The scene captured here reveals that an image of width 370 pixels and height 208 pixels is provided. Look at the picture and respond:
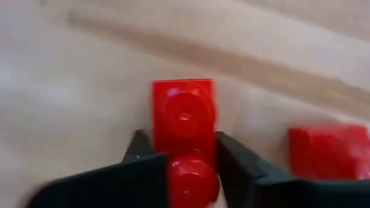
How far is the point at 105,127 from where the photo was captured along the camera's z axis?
11.4cm

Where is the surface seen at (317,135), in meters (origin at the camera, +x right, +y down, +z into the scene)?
(0.064, 0.015, 0.093)

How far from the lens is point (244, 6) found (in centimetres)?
11.0

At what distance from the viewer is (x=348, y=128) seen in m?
0.09

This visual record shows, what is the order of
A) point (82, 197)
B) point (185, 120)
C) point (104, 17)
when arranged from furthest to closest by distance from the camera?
point (104, 17) → point (185, 120) → point (82, 197)

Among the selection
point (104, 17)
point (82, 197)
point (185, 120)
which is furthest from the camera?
point (104, 17)

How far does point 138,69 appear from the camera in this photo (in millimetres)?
112

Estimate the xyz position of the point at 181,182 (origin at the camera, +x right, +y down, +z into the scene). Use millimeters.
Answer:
(-1, 31, 78)

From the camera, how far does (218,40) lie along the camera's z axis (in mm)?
111

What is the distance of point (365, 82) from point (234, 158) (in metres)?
0.10

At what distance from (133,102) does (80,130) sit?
35 millimetres

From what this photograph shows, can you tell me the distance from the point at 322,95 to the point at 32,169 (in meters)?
0.18

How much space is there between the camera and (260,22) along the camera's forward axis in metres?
0.11

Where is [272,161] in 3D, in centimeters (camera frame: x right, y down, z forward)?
(5.2, 3.4, 11.4)

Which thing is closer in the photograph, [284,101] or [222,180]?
[222,180]

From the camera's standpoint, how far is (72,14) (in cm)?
11.1

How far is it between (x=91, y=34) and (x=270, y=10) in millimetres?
102

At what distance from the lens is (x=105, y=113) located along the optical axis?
113 millimetres

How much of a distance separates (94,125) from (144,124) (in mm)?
29

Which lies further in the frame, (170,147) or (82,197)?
(170,147)

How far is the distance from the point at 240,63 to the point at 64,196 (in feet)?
0.33

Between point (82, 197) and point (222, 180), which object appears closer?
point (82, 197)

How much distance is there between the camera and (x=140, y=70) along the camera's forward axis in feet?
0.37
